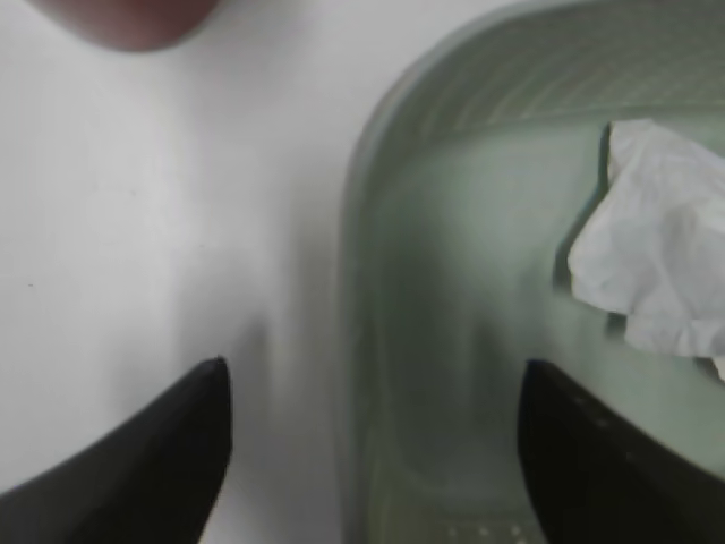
the spot at x=340, y=450 vs the spot at x=58, y=485 farther: spot at x=340, y=450
the spot at x=576, y=353 distance to camera (centimetres): 17.3
the paper seen at x=668, y=261 depth value (centimetres): 14.7
the spot at x=366, y=315 distance to camera (centimetres): 16.4
estimated depth of the spot at x=282, y=77 (centimetres): 15.5
